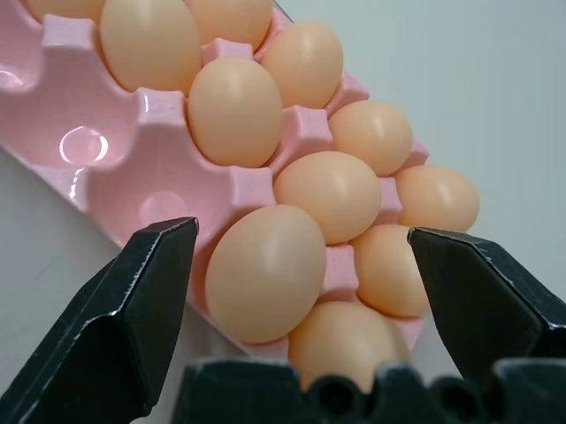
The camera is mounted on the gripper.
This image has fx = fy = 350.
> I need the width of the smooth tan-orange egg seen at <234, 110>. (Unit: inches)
1.4 inches or so.
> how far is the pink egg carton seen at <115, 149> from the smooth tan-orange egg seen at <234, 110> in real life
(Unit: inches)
That's roughly 2.0 inches.
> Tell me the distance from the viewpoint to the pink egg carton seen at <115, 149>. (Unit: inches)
I'd estimate 5.5 inches.
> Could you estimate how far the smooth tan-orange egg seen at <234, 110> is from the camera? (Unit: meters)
Estimated at 0.131 meters.
